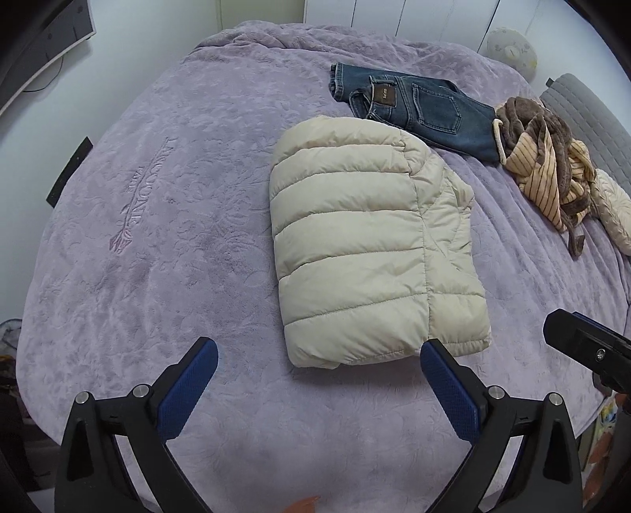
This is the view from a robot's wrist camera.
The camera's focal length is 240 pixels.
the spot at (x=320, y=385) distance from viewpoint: 23.6 centimetres
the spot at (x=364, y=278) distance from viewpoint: 18.8 centimetres
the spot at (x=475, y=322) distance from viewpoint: 16.7 centimetres
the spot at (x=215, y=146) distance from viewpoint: 34.8 centimetres
